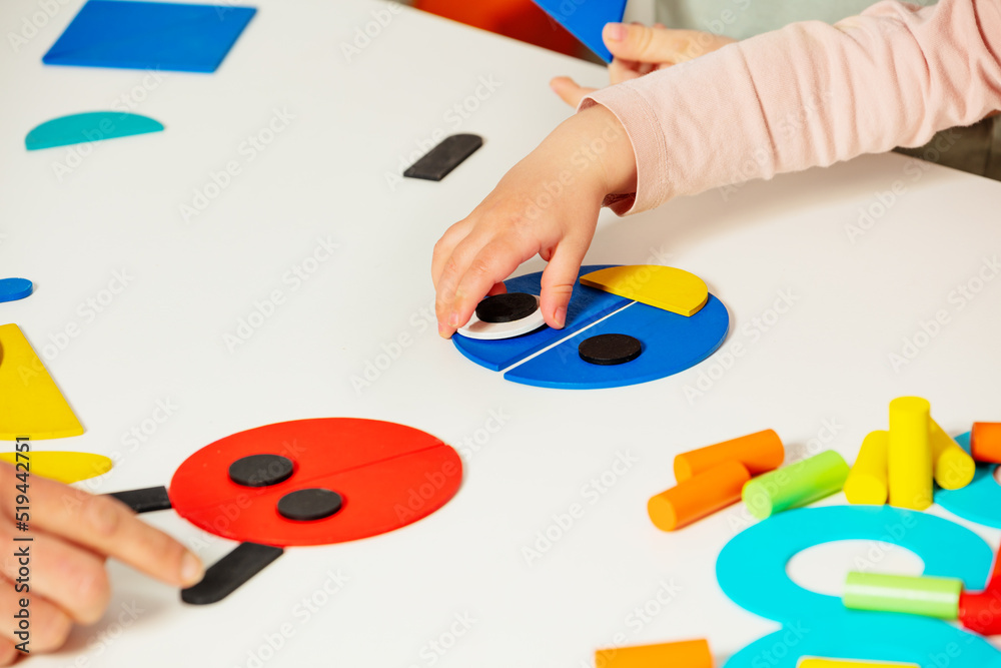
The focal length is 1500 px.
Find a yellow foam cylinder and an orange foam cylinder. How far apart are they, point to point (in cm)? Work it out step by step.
Yellow foam cylinder: pixel (910, 454), depth ~ 56.2 cm
Orange foam cylinder: pixel (735, 450), depth ~ 59.3 cm
Offset across the image ~ 6.1 cm
Depth offset = 59.3 - 56.2 = 3.1 cm
Straight-line distance = sqrt(offset across the image**2 + depth offset**2) = sqrt(6.1**2 + 3.1**2) = 6.8 cm
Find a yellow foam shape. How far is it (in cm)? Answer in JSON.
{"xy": [653, 286], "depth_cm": 73.5}
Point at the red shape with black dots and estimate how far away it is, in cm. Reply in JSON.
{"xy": [323, 464], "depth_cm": 60.3}
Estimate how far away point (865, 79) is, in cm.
79.4
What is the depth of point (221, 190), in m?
0.876
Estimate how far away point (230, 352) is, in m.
0.697
